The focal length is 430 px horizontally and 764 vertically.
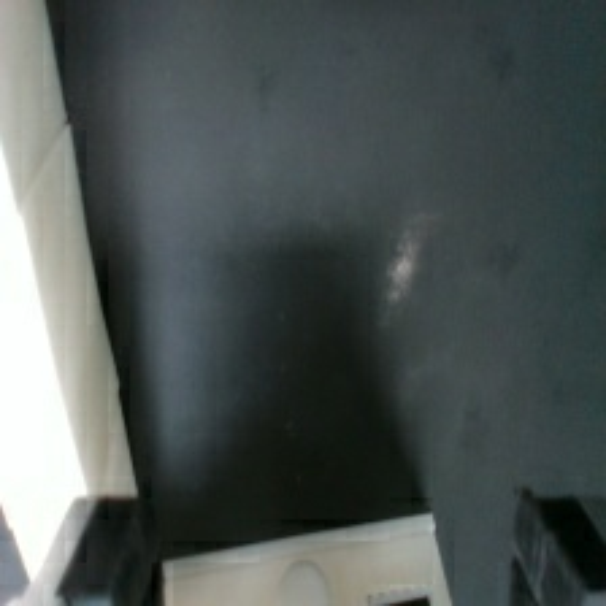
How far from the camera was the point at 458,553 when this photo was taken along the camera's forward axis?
0.189 metres

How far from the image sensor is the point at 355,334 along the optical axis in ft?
0.474

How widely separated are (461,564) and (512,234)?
0.095 meters

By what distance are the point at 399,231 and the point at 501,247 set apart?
1.40 inches

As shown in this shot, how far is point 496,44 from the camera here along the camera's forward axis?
0.119 meters

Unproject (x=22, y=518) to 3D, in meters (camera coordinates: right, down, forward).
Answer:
(-0.078, 0.034, 0.118)

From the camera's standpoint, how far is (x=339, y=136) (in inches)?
4.80

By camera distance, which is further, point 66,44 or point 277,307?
point 277,307

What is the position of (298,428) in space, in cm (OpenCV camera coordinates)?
(-0.3, 2.7, 15.5)

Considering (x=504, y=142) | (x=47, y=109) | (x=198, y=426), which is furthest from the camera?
(x=198, y=426)

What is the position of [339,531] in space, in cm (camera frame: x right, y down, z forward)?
(1.3, 5.4, 17.5)

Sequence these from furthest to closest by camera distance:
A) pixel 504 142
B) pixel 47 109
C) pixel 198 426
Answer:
pixel 198 426
pixel 504 142
pixel 47 109

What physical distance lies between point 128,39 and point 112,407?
6.5cm

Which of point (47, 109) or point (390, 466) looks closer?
point (47, 109)

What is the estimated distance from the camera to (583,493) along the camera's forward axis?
186 mm

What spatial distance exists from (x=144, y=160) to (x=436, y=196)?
8.6 centimetres

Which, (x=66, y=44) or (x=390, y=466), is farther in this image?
(x=390, y=466)

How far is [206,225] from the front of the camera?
0.126 meters

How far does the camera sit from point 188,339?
137 mm

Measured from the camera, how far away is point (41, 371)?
0.341 ft

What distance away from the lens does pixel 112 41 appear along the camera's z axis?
0.107 m

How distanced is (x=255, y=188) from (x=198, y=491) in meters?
0.073

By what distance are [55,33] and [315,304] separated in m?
0.082
